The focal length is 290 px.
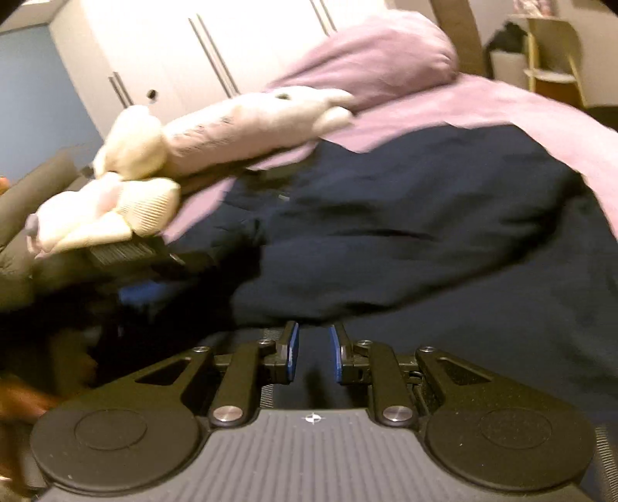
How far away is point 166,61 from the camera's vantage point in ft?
5.011

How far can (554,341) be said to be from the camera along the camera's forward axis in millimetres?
108

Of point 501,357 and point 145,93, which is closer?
point 501,357

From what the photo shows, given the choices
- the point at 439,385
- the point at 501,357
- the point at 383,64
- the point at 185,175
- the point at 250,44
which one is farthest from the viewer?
the point at 250,44

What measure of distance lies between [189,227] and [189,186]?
0.304 m

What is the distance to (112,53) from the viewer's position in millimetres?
1374

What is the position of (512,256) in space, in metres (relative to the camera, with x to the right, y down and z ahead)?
(0.139, -0.004, 0.166)

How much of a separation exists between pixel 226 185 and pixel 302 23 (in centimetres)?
163.8

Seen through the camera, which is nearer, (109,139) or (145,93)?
(109,139)

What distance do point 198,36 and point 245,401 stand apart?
2.249m

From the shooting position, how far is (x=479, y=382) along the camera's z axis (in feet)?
0.220

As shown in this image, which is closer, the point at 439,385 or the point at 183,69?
the point at 439,385

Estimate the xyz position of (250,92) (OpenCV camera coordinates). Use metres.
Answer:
(-0.443, -1.200, 1.761)

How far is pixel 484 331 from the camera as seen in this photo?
0.460ft

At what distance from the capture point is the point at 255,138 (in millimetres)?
573

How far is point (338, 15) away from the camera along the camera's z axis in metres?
1.380

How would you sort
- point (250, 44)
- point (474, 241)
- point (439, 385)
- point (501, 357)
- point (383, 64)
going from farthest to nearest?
point (250, 44) > point (383, 64) > point (474, 241) > point (501, 357) > point (439, 385)

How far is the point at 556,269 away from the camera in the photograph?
13.9cm

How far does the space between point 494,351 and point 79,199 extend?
995 mm

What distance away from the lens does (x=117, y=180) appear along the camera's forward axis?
0.616 m

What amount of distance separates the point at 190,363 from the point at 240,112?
60.7cm

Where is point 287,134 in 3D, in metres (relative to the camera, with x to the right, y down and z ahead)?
(-0.053, -0.266, 0.564)

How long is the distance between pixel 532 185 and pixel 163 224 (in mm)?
659
